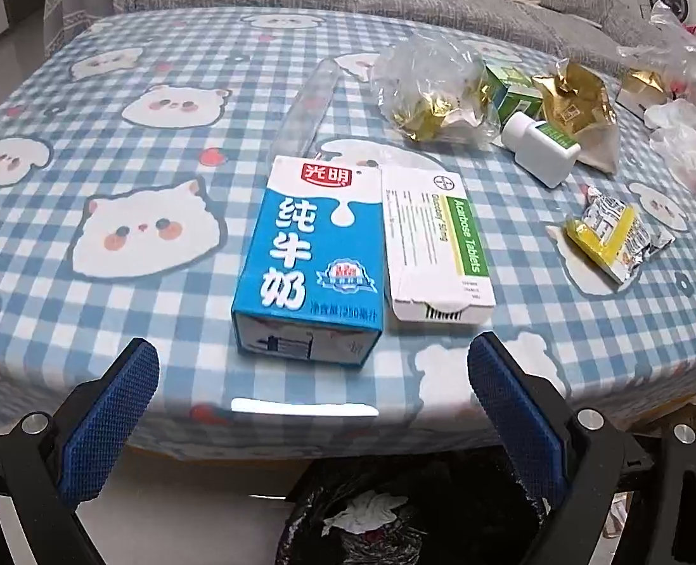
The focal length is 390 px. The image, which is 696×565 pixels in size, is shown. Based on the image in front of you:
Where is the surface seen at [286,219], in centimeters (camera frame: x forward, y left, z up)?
(19.1, 3.0, 3.1)

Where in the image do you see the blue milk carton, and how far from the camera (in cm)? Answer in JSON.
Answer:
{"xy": [309, 258], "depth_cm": 17.8}

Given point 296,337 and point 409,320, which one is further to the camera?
point 409,320

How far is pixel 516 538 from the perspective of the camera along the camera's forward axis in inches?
13.85

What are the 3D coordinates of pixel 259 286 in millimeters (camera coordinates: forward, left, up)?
(165, 38, -2)

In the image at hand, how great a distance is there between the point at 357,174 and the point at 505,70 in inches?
10.38

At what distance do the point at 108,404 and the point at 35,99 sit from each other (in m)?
0.436

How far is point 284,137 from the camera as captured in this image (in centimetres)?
29.4

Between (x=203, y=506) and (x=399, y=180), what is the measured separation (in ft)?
1.809

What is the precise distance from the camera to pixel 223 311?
202 millimetres

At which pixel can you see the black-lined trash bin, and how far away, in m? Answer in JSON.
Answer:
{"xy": [378, 535], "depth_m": 0.508}

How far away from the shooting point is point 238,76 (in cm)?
34.9

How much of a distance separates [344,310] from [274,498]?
1.647 ft

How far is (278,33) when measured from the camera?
433mm

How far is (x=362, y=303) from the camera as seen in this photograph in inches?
6.58

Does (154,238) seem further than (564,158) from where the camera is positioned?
No

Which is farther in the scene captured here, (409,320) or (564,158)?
(564,158)

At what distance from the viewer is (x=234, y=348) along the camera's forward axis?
191mm

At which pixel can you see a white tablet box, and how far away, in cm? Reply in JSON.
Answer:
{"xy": [437, 244], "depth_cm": 22.1}

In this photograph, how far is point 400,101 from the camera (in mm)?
305
